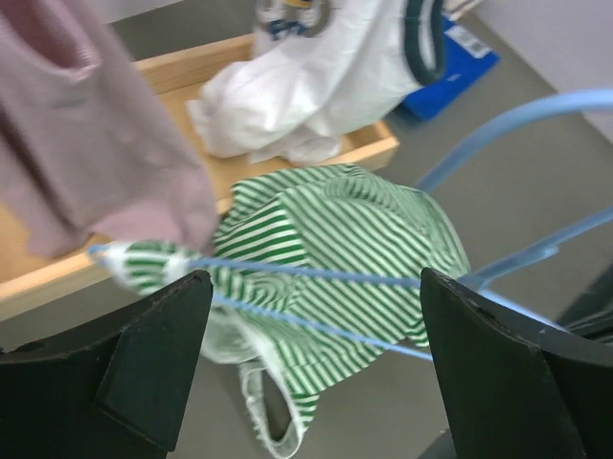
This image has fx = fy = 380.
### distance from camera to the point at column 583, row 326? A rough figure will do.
It's about 19 centimetres away.

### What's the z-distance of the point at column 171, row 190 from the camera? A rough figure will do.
About 35 centimetres from the camera.

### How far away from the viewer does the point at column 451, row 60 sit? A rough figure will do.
Roughly 59 centimetres from the viewpoint.

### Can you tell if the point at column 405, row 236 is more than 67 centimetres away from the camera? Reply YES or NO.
NO

